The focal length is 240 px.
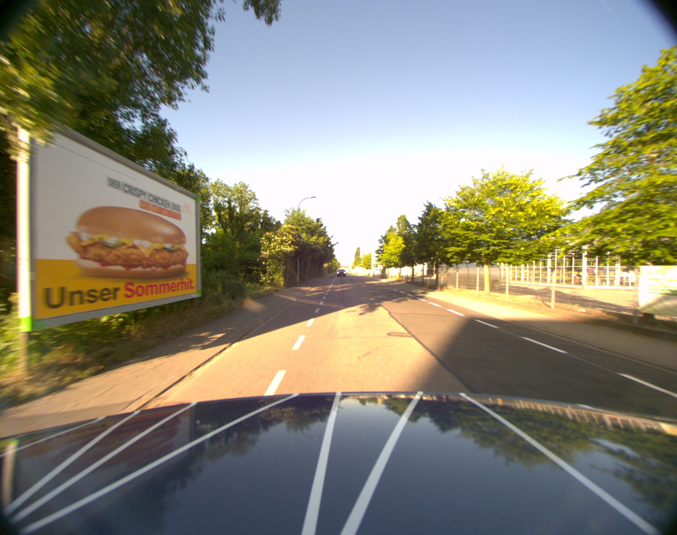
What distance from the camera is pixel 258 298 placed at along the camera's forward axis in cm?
1234

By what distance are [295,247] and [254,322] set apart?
431 inches

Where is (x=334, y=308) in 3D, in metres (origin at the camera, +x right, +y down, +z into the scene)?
(-0.16, 1.71, 10.02)

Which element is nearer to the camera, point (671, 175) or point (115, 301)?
point (115, 301)

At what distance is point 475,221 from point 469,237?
1.33m

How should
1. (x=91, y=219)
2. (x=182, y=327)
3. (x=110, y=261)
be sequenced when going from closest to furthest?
(x=91, y=219) → (x=110, y=261) → (x=182, y=327)

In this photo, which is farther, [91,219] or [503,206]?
[503,206]

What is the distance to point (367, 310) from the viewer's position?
30.7 feet

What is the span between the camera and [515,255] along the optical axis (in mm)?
12125

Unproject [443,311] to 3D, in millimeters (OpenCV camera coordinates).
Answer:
(4296, 1795, 9719)

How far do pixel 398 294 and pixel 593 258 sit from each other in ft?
30.9

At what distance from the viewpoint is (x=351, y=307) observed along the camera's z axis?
33.5 feet

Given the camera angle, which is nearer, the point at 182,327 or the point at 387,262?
the point at 182,327

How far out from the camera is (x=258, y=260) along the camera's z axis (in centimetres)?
2270

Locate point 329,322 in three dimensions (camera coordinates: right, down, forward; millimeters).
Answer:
(-266, 1723, 7506)

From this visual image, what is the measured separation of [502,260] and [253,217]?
6116cm

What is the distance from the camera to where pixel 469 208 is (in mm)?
12965

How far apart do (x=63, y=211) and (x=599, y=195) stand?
12.7m

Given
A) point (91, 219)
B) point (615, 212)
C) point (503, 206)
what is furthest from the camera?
point (503, 206)

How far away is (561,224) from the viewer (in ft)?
37.7

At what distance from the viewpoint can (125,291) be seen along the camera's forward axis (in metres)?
4.50

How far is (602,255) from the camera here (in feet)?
25.0

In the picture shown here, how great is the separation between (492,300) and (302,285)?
1525cm
